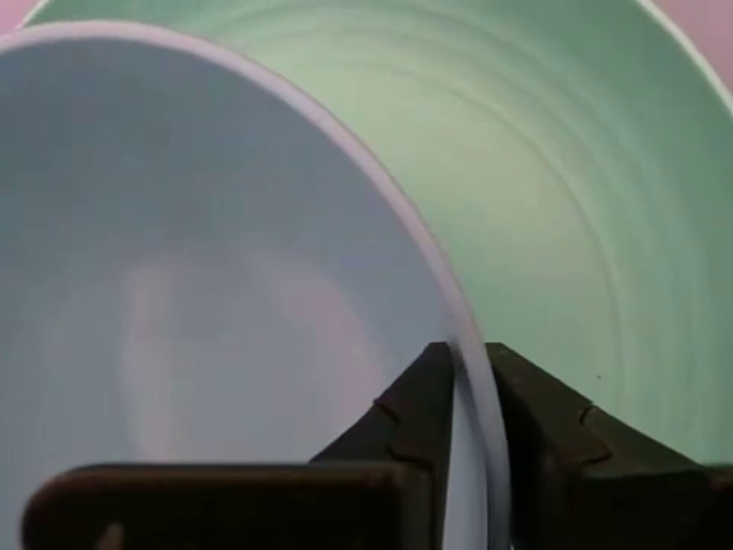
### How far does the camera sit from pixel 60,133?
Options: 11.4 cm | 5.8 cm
11.4 cm

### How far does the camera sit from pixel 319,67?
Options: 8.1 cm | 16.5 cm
16.5 cm

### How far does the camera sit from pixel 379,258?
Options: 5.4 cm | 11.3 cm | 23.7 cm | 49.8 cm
11.3 cm

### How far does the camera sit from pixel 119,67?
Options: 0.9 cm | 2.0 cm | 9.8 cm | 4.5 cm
9.8 cm

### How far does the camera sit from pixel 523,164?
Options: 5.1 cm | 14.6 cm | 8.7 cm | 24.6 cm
14.6 cm

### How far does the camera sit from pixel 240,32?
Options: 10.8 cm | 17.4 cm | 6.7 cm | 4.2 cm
17.4 cm

